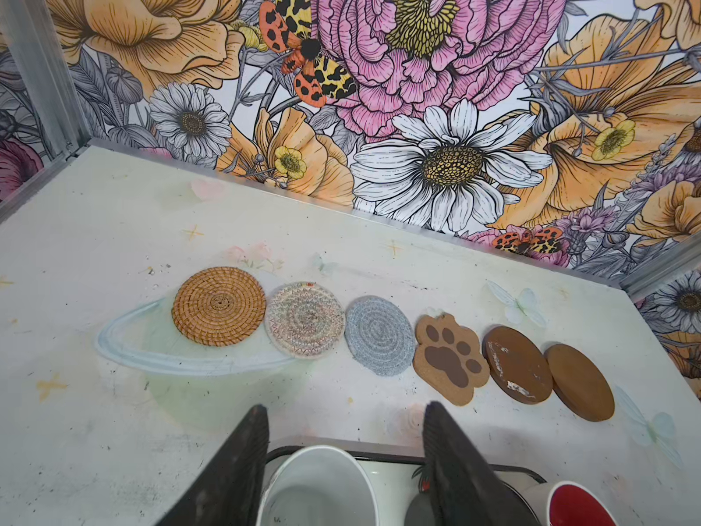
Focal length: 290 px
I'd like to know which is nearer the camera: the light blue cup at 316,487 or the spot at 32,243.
the light blue cup at 316,487
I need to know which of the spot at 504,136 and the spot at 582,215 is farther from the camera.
the spot at 582,215
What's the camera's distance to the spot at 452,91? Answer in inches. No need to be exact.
17 in
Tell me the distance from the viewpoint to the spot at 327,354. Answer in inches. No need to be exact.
15 in
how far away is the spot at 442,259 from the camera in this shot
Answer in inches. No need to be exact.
22 in
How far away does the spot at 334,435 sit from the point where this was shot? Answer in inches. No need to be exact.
13 in
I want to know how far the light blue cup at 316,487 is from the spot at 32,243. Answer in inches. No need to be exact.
16 in
